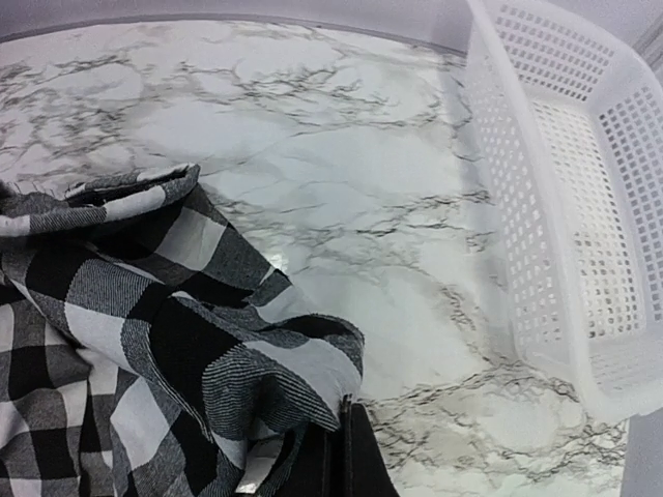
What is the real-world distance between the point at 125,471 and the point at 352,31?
16.52 inches

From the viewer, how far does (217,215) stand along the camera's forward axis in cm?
23.5

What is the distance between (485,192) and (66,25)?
514 mm

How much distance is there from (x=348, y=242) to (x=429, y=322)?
8.1 cm

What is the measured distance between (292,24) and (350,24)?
0.06 meters

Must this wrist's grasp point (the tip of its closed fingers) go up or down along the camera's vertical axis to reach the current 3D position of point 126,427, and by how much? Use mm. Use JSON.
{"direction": "down", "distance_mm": 46}

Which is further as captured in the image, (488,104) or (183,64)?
(183,64)

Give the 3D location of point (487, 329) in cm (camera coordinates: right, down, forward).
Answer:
(12.4, 6.3, 24.5)

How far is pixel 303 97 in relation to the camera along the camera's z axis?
11.49 inches

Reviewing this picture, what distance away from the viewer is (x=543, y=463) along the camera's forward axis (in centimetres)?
21.3

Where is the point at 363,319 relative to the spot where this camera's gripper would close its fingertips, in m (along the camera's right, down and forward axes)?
(0.026, -0.002, 0.144)

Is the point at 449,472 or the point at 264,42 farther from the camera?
the point at 264,42

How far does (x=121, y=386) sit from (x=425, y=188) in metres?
0.26

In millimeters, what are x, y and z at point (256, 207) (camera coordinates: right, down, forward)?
(-48, -28, 254)

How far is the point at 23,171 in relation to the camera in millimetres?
241

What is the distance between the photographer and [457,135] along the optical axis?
0.982ft

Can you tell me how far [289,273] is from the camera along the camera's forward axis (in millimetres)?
242

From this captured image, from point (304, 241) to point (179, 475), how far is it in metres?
0.17

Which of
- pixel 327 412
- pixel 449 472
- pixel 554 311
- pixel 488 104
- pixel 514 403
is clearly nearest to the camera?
pixel 327 412

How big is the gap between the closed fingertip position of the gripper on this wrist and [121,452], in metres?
0.14

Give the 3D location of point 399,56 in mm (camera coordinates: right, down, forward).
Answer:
(78, -194, 325)

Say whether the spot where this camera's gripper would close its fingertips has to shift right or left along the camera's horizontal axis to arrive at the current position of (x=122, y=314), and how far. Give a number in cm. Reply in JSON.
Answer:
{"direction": "left", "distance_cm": 9.0}

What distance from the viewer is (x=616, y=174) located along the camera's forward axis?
305mm

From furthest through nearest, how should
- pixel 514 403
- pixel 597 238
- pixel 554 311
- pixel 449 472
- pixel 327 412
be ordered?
1. pixel 597 238
2. pixel 514 403
3. pixel 449 472
4. pixel 554 311
5. pixel 327 412

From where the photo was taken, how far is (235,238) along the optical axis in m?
0.23

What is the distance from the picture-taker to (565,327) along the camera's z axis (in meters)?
0.15

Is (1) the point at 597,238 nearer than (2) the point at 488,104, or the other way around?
(2) the point at 488,104
